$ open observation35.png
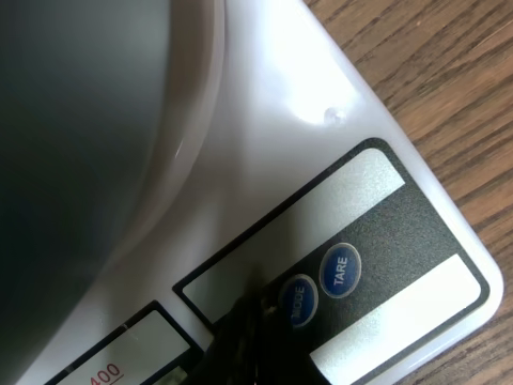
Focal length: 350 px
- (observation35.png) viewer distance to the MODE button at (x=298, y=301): 9.4 cm.
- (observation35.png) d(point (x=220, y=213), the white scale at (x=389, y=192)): 4.4 cm.
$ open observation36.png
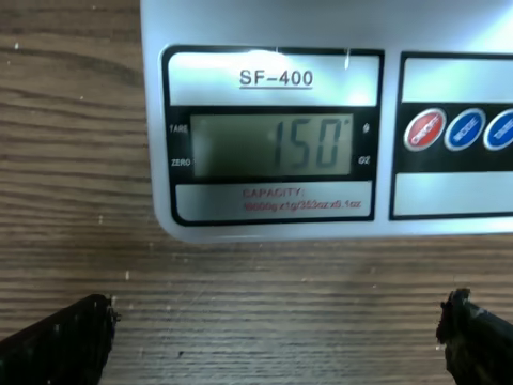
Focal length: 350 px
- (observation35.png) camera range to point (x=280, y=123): 8.7 cm.
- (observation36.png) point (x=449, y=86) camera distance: 10.9 cm.
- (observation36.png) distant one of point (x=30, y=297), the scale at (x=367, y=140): Point (x=30, y=297).
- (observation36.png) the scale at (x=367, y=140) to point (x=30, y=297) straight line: 13.3 cm.
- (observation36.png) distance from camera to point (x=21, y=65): 12.5 cm.
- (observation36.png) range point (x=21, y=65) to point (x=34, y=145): 2.7 cm.
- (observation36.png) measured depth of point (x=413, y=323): 13.8 cm.
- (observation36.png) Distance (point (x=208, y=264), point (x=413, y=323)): 8.7 cm.
